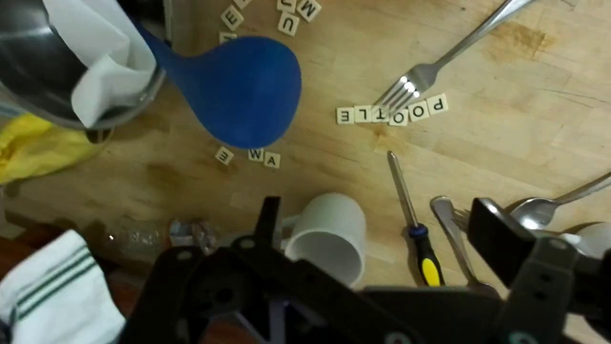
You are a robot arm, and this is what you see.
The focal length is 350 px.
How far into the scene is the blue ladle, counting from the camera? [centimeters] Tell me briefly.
24.1 centimetres, roughly.
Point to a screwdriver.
x=423, y=249
